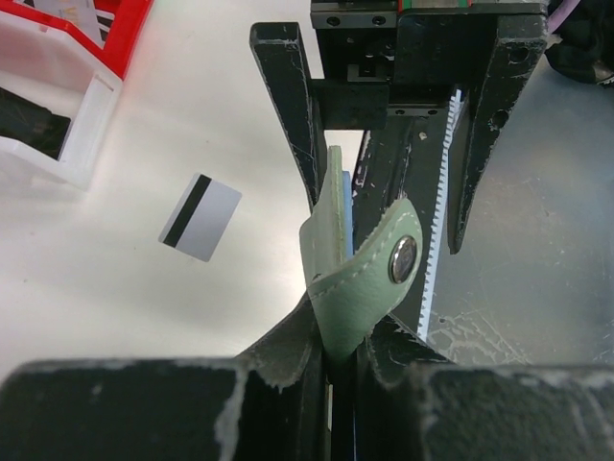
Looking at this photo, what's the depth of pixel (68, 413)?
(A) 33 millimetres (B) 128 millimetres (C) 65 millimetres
(A)
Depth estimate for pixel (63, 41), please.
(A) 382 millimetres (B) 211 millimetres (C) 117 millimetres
(A)
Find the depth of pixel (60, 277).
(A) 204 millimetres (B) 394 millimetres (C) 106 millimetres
(B)
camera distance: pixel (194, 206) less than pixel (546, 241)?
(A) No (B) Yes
(B)
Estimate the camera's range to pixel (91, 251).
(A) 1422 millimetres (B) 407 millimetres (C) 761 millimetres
(B)
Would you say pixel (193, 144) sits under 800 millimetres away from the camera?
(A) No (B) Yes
(B)
